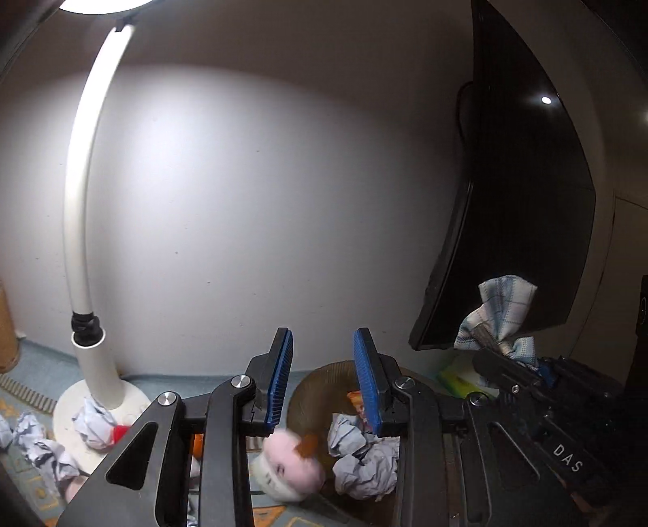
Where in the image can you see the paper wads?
(366, 462)

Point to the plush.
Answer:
[289,465]

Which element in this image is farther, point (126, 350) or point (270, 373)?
point (126, 350)

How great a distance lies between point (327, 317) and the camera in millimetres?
318

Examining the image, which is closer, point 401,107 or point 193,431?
point 193,431

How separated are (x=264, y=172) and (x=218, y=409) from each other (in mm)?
215

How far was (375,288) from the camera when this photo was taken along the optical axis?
1.079 ft

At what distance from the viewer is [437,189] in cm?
30.3

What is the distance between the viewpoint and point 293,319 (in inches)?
11.81

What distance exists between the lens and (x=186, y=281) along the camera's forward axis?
0.238 meters

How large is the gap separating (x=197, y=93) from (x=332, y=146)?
15.0 centimetres

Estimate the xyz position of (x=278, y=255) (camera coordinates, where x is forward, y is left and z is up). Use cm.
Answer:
(26.4, 5.0, 1.8)

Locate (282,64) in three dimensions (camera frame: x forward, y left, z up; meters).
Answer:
(0.183, 0.041, 0.206)

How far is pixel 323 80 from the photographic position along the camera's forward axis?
203 millimetres

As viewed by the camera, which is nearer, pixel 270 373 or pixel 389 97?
pixel 270 373

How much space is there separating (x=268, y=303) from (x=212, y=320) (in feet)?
0.229

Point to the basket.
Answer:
(320, 374)

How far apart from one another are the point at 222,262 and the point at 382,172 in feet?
0.670

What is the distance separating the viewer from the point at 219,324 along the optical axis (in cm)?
26.8

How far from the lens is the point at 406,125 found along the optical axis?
25.4 centimetres
